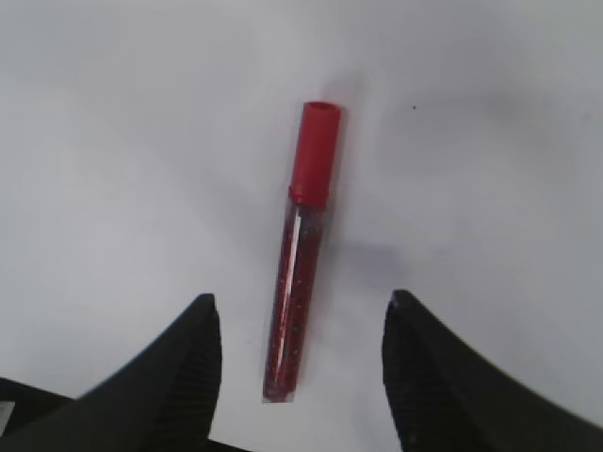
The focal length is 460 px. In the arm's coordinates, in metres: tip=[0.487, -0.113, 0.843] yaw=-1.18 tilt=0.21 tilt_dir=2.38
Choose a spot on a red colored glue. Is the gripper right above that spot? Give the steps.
Red colored glue: at (311, 181)
Spot straight below the gripper: (321, 220)
Offset right in the image ≈ -0.003 m
Offset up in the image ≈ 0.015 m
Image right, in the arm's axes = (cos(yaw), sin(yaw)) = (cos(-1.18), sin(-1.18)) = (0.381, -0.925)
Image up, in the arm's axes = (-sin(yaw), cos(yaw)) = (0.925, 0.381)
Move = offset right · image right + offset up · image up = -0.003 · (0.381, -0.925) + 0.015 · (0.925, 0.381) = (0.013, 0.008) m
Goal = tip + move = (0.487, -0.113) + (0.013, 0.008) = (0.500, -0.105) m
Length of the move = √(0.013² + 0.008²) = 0.015 m
Lined up (within 0.02 m)? 0.015 < 0.02, so yes
